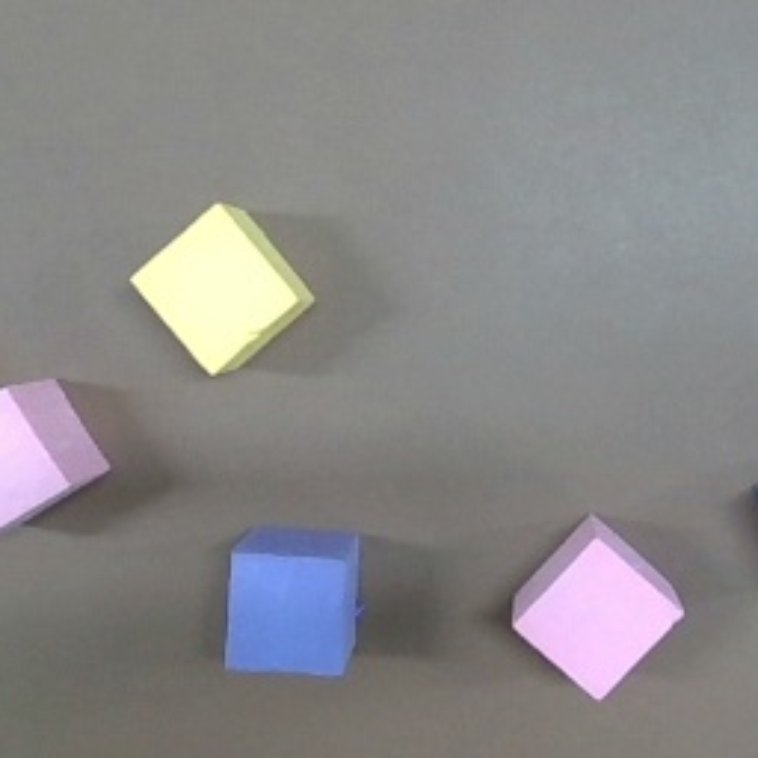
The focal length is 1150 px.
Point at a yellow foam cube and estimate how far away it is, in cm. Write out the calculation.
Position in the image: (223, 285)
Edge pixels: (180, 237), (268, 340)
Size in the image = √((268 - 180)² + (340 - 237)²) = 135 px
Actual size ≈ 6.6 cm
Distance from the camera = focal length × actual size / size in the image = 1150 × 6.6 / 135 = 56.2 cm
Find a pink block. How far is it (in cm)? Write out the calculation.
Position in the image: (596, 608)
Edge pixels: (547, 655), (643, 559)
Size in the image = √((643 - 547)² + (655 - 559)²) = 136 px
Actual size ≈ 6.8 cm
Distance from the camera = focal length × actual size / size in the image = 1150 × 6.8 / 136 = 57.5 cm
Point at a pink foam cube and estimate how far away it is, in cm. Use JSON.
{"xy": [4, 460], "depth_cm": 56.9}
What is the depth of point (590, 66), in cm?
60.1
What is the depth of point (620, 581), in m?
0.569
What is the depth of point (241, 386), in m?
0.627
